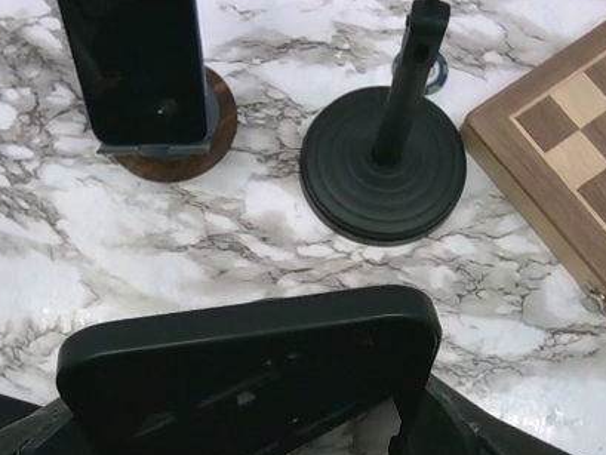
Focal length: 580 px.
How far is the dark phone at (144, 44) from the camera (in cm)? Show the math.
True size ≈ 7.1 cm
Endpoints: (71, 53), (199, 38)
Size in pixels = √((199 - 71)² + (53 - 38)²) = 129 px
Depth = focal length · true size / size in pixels = 580 · 7.1 / 129 = 31.9 cm
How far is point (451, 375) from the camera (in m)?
0.371
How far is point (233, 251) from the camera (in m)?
0.389
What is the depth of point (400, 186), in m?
0.380
